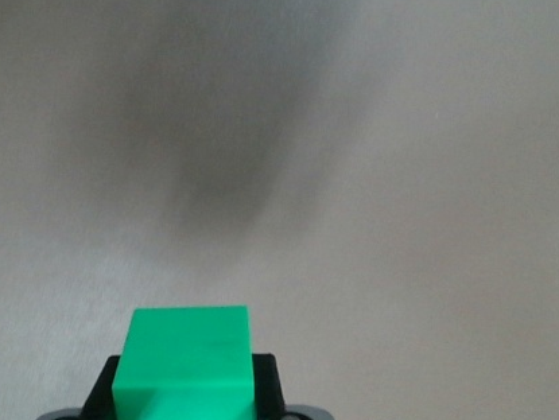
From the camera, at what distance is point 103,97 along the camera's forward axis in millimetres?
234

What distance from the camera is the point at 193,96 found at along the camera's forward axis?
0.795ft

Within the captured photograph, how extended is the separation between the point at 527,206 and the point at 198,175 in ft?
0.566

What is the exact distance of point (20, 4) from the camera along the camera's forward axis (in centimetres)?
22.1

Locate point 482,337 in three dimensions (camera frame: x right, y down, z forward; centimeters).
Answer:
(10.7, 6.7, 29.1)

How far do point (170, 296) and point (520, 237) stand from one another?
18.5cm

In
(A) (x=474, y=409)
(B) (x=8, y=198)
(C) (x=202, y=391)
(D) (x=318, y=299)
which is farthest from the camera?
(A) (x=474, y=409)

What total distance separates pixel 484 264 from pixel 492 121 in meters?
0.074

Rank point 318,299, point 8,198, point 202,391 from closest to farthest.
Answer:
point 202,391
point 8,198
point 318,299

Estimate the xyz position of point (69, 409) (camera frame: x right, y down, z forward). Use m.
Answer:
(-0.052, 0.050, 0.126)

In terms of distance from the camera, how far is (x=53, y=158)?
233mm

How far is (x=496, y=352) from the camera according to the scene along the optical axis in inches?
11.56

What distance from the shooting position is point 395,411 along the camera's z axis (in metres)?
0.286

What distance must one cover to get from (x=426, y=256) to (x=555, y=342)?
0.091 meters

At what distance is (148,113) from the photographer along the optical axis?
0.239 m

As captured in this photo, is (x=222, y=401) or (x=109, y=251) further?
(x=109, y=251)

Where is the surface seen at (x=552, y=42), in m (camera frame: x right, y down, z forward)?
(0.138, -0.086, 0.276)

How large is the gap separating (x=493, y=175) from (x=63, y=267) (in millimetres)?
220

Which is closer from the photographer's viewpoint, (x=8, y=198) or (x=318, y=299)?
(x=8, y=198)

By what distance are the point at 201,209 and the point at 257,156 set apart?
0.037 meters

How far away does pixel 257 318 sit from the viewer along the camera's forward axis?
0.865 ft

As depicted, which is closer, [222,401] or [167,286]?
[222,401]

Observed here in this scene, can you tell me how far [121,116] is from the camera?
0.777 ft
